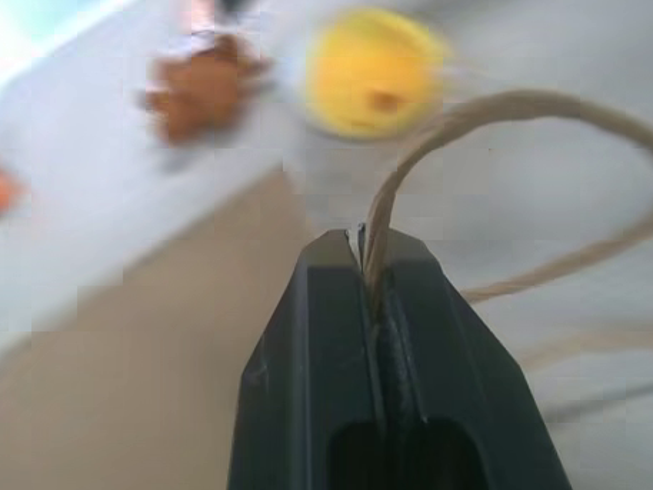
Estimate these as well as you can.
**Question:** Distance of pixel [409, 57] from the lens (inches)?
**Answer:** It's about 10.0 inches away.

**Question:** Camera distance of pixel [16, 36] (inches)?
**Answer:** 31.6 inches, roughly.

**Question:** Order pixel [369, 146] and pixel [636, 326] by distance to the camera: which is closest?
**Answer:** Looks like pixel [636, 326].

